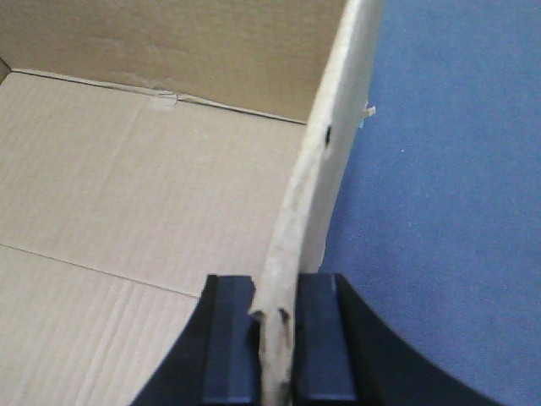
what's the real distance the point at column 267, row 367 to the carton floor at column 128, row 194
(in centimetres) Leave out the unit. 25.0
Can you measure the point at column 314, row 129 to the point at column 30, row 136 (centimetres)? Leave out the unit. 31.9
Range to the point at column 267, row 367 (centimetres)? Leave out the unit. 8.3
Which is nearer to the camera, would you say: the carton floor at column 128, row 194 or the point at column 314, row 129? point at column 314, row 129
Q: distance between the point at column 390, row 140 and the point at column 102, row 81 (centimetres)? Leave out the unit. 30.8
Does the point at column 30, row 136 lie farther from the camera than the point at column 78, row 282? yep
